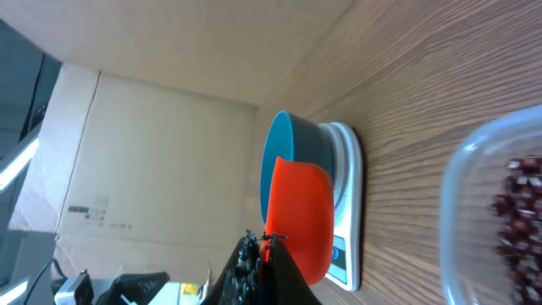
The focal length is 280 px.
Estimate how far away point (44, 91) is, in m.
2.755
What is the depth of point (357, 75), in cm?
40.8
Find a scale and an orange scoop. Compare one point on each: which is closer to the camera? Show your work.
Scale: at (343, 272), depth ≈ 33.6 cm
Orange scoop: at (300, 213), depth ≈ 11.9 cm
Comparison: 11.9 < 33.6
Closer: orange scoop
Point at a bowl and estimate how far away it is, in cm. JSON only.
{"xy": [477, 284], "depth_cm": 13.7}
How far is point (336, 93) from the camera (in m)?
0.469
